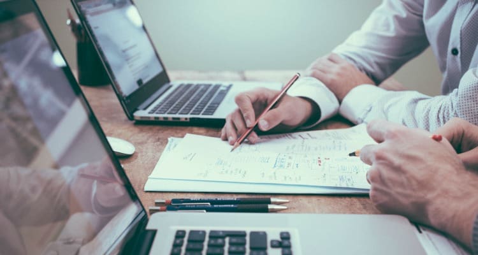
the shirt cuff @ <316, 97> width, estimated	2.7 inches
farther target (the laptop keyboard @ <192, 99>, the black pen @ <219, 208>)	the laptop keyboard
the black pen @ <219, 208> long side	5.2 inches
